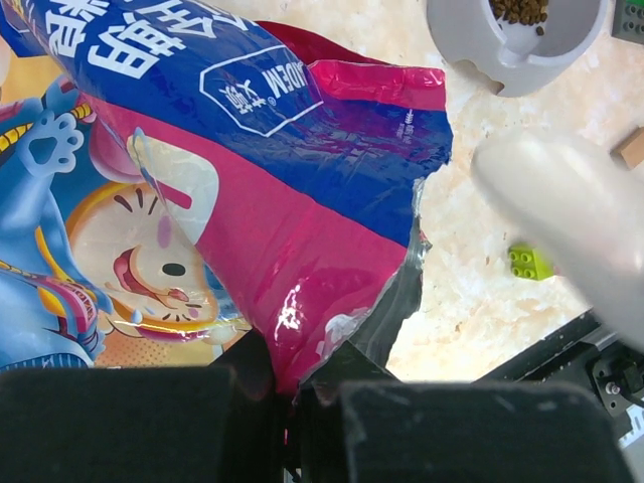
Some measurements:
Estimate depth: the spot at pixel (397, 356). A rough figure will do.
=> 0.42 m
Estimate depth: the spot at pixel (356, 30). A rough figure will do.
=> 0.39 m
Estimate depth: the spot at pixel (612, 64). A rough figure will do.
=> 0.48 m
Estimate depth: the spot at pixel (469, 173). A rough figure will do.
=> 0.43 m
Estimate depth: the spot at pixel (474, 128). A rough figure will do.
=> 0.43 m
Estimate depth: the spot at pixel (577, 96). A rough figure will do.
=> 0.47 m
